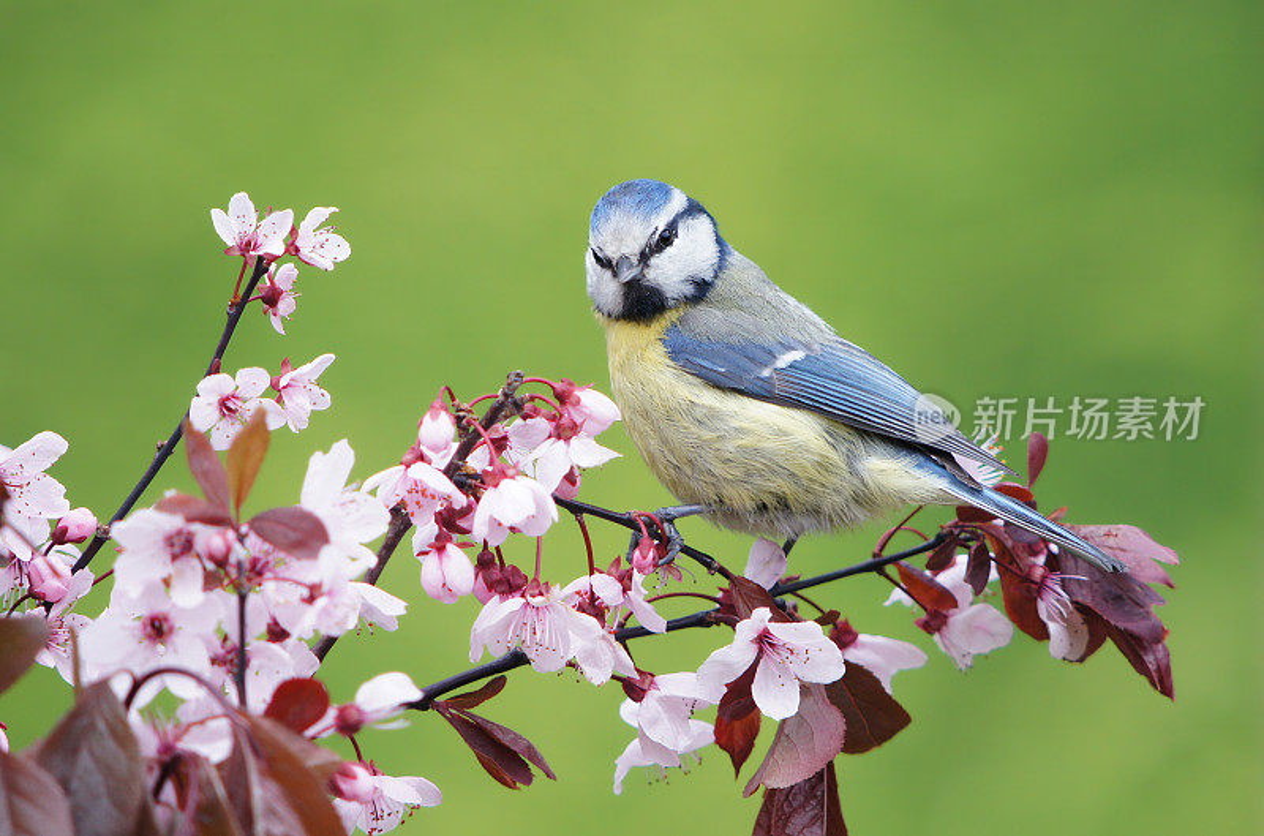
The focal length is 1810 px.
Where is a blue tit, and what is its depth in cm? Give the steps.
Location: (765, 389)
Opposite edges: (585, 256), (1121, 569)
Size in the image = √((1121 − 585)² + (569 − 256)²) = 621 px
True size ≈ 11.6 cm
Depth = focal length × true size ÷ size in the image = 1810 × 11.6 ÷ 621 = 33.8 cm
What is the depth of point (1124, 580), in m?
0.26
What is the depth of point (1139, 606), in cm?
26.3
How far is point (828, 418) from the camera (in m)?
0.34
